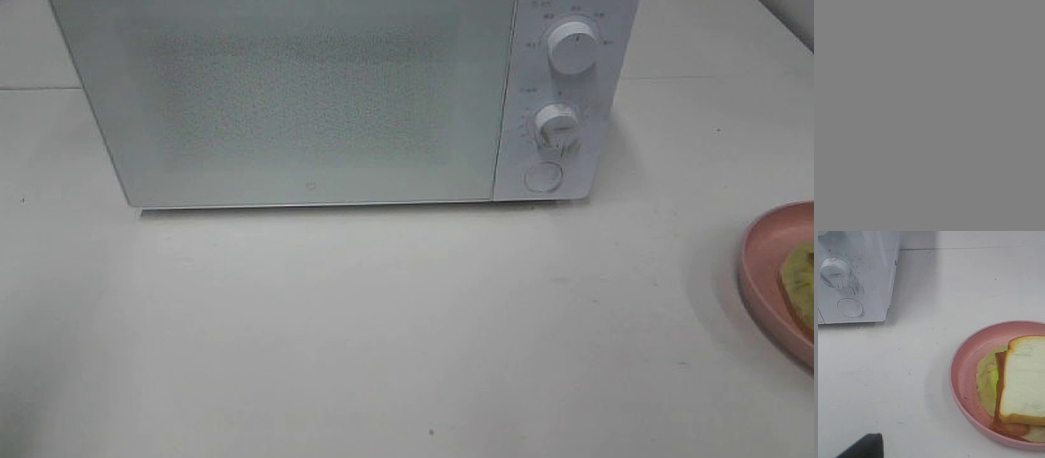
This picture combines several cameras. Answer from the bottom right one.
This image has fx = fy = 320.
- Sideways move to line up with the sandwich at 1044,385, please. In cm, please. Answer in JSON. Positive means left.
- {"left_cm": -8.6}
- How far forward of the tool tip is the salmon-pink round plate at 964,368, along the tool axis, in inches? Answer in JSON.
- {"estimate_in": 12.7}
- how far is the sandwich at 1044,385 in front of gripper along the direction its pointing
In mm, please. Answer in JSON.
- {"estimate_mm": 246}
